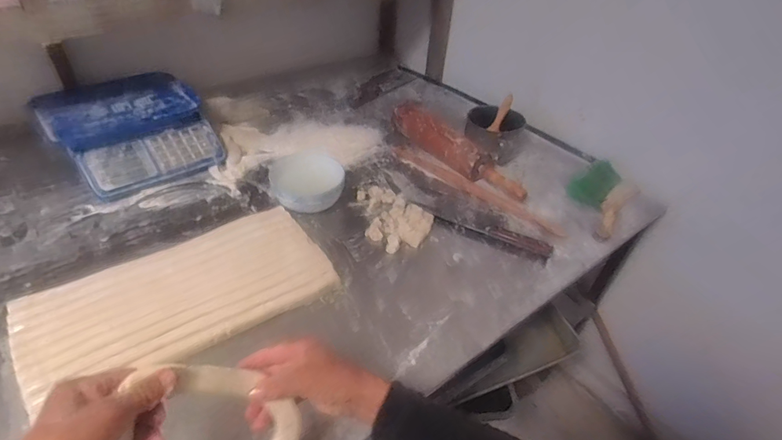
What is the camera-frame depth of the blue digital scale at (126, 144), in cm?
93.1
